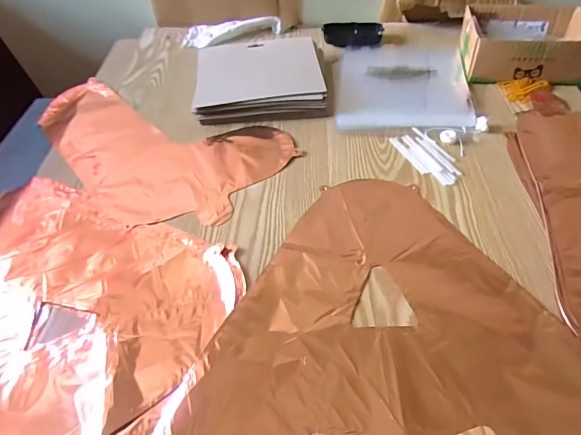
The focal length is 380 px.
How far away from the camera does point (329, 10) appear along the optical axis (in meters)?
0.78

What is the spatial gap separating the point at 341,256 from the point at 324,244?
0.084 feet

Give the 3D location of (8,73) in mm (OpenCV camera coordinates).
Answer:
(-769, -397, 1125)

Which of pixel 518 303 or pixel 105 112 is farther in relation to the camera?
pixel 105 112

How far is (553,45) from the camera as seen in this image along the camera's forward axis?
1.757 feet

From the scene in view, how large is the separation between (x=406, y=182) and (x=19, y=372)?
1.513 feet

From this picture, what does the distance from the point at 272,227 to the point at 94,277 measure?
201 mm

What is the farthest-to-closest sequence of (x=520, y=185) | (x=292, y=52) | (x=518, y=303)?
(x=292, y=52), (x=520, y=185), (x=518, y=303)

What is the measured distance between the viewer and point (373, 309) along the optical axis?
0.38 metres

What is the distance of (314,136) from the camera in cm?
55.7

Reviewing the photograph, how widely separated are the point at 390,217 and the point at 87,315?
0.34 meters

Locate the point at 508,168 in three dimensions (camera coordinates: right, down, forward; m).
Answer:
(0.289, -0.065, 0.476)

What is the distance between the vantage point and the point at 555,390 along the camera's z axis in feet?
0.99

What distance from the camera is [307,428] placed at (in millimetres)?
317

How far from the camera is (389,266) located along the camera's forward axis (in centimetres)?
40.3

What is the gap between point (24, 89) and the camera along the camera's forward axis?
3.841ft

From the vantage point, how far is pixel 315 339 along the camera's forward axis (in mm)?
363

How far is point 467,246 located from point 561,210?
12.7 cm

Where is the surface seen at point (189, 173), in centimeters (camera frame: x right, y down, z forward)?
(-13.7, -6.1, 54.0)

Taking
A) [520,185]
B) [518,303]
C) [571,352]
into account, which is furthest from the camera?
[520,185]

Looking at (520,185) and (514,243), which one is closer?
(514,243)

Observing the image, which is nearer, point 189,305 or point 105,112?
point 189,305

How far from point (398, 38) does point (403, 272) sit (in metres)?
0.53
